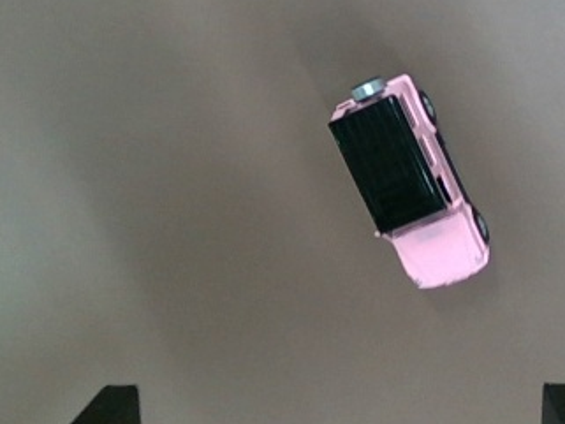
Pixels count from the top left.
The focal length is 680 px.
Operator: Operator question: how far should I jog the arm left/right and up/down to center on the pink jeep toy located at (386, 132), in inches?
Robot: Right by 0.4 inches, up by 1.9 inches
Operator: What distance along the pointing axis separates the jaws from the pink jeep toy located at (386, 132), in inches?
Robot: 8.1 inches
